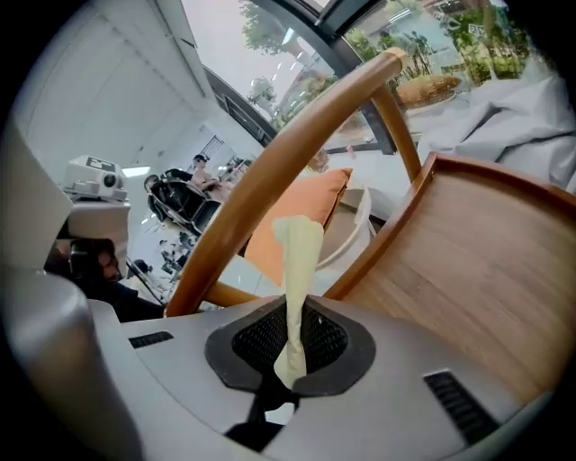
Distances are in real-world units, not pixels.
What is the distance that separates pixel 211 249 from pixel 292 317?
7.4 centimetres

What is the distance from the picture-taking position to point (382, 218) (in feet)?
2.051

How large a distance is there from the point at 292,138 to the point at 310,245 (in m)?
0.069

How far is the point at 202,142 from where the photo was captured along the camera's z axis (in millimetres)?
2564

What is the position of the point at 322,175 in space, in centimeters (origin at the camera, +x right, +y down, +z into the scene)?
(12.1, -23.7, 55.5)

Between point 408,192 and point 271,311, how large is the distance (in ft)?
0.563

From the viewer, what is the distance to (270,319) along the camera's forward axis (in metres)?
0.076

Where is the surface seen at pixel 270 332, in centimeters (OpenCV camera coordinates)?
(-1.6, 6.7, 7.6)

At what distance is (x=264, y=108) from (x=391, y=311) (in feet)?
7.034

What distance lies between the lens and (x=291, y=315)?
0.298 ft

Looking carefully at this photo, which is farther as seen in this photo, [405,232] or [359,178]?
[359,178]

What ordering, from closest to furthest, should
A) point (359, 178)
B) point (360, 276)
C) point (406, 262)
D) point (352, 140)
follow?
point (406, 262), point (360, 276), point (359, 178), point (352, 140)

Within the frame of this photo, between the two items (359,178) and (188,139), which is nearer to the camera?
(359,178)

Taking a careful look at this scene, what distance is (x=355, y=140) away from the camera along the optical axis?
81.1 cm

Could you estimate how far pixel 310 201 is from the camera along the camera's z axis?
0.497 meters

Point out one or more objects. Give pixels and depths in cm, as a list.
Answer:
- pale yellow cloth [297, 270]: 9.1 cm

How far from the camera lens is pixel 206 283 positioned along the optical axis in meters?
0.084

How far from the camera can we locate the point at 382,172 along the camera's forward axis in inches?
22.33
